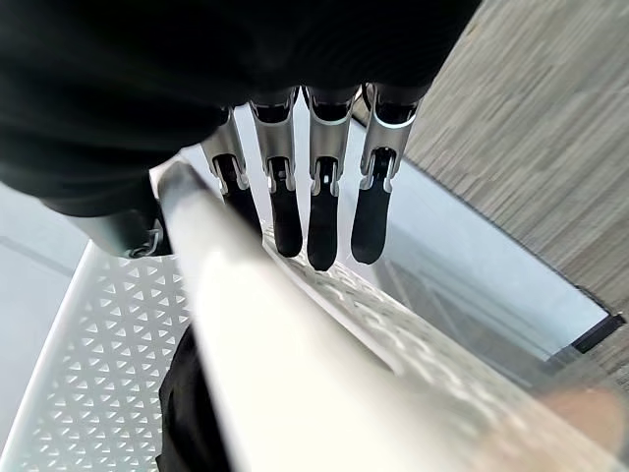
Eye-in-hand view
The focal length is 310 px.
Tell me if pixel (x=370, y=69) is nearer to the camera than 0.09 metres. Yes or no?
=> Yes
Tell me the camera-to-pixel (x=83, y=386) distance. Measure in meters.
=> ~0.206 metres
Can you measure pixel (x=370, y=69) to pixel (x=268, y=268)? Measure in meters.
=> ~0.051 metres
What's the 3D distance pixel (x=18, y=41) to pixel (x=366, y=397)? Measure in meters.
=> ~0.077 metres
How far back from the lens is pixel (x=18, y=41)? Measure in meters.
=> ~0.040 metres
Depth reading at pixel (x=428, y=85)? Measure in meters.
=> ~0.077 metres
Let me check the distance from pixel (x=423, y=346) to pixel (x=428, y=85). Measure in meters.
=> ~0.110 metres
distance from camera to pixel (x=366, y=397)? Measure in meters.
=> ~0.059 metres
